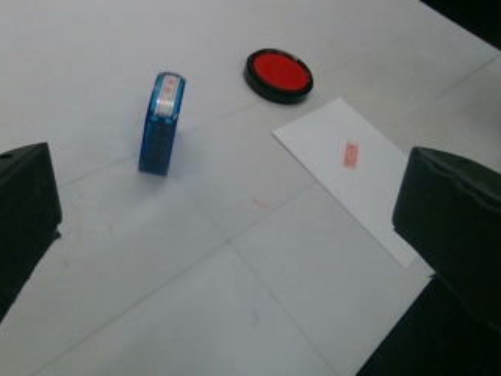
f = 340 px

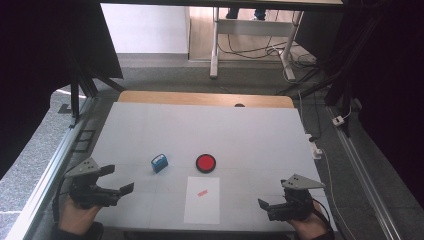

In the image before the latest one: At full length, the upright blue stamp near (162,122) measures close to sixty-nine millimetres.
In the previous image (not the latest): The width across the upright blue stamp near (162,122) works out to eighteen millimetres.
